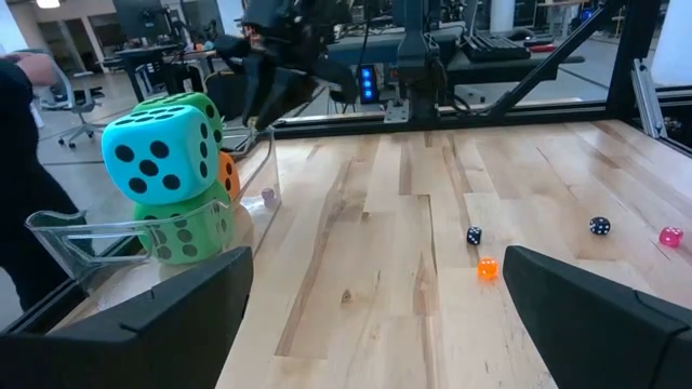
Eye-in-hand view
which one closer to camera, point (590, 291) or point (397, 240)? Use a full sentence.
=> Between point (397, 240) and point (590, 291), the nearer to the camera turns out to be point (590, 291).
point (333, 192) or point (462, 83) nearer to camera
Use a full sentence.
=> Comparing point (333, 192) and point (462, 83), the smaller distance from the camera belongs to point (333, 192).
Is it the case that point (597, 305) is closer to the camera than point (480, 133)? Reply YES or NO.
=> YES
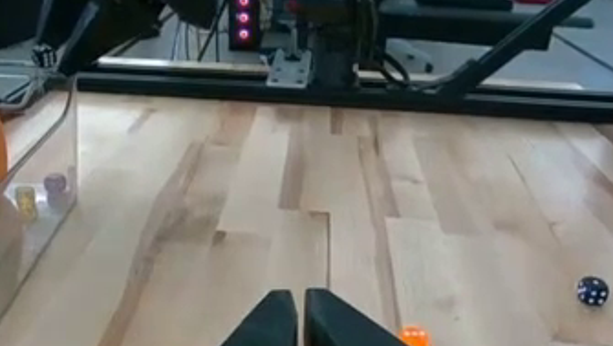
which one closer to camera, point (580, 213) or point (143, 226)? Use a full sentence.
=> Between point (143, 226) and point (580, 213), the nearer to the camera turns out to be point (143, 226).
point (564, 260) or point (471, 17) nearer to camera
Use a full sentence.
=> Comparing point (564, 260) and point (471, 17), the smaller distance from the camera belongs to point (564, 260).
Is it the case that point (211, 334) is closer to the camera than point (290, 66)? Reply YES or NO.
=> YES
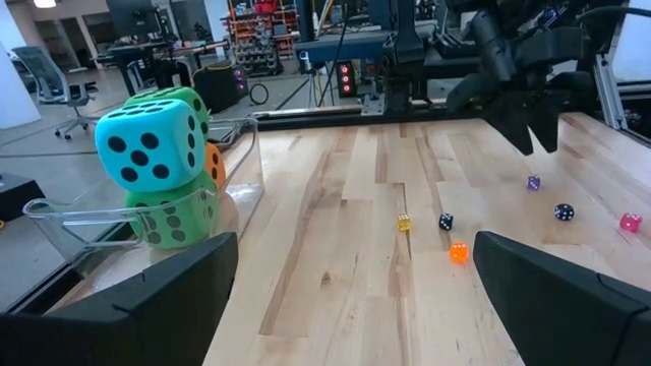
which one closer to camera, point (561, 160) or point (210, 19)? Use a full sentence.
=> Between point (210, 19) and point (561, 160), the nearer to the camera turns out to be point (561, 160).
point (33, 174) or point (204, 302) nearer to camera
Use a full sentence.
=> Comparing point (33, 174) and point (204, 302), the smaller distance from the camera belongs to point (204, 302).
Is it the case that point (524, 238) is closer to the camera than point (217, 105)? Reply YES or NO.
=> YES
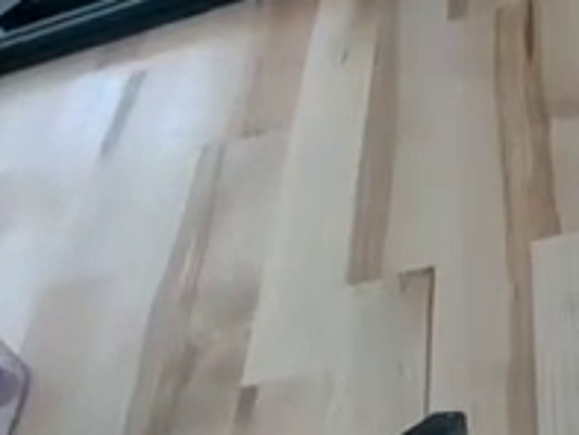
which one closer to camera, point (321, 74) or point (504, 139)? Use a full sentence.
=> Between point (504, 139) and point (321, 74), the nearer to the camera turns out to be point (504, 139).
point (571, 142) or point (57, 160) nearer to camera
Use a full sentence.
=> Comparing point (571, 142) and point (57, 160), the smaller distance from the camera belongs to point (571, 142).
